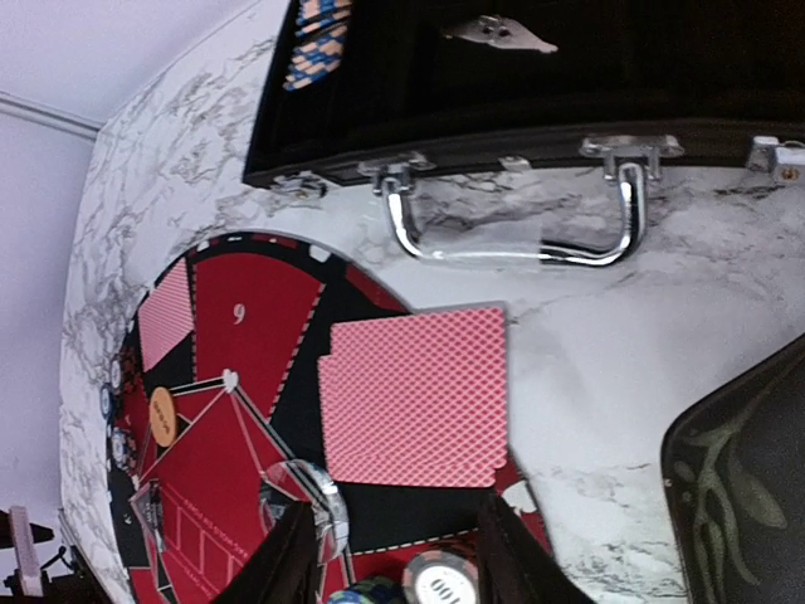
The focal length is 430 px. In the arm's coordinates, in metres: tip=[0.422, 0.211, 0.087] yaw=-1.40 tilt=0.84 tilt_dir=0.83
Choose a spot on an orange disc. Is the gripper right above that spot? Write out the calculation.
Orange disc: at (160, 409)
Going straight down, the gripper lands at: (508, 460)
Offset right in the image ≈ -0.282 m
Offset up in the image ≈ 0.005 m
Image right, in the arm's axes = (cos(yaw), sin(yaw)) = (cos(-1.40), sin(-1.40)) = (0.170, -0.985)
Image up, in the arm's axes = (-sin(yaw), cos(yaw)) = (0.985, 0.170)
Move = offset right × image right + offset up × image up = -0.282 × (0.170, -0.985) + 0.005 × (0.985, 0.170) = (-0.043, 0.279) m
Goal = tip + move = (0.422, 0.211) + (-0.043, 0.279) = (0.379, 0.490) m
Distance to move = √((-0.043)² + 0.279²) = 0.282 m
Lined up (within 0.02 m)? 0.282 ≥ 0.02, so no
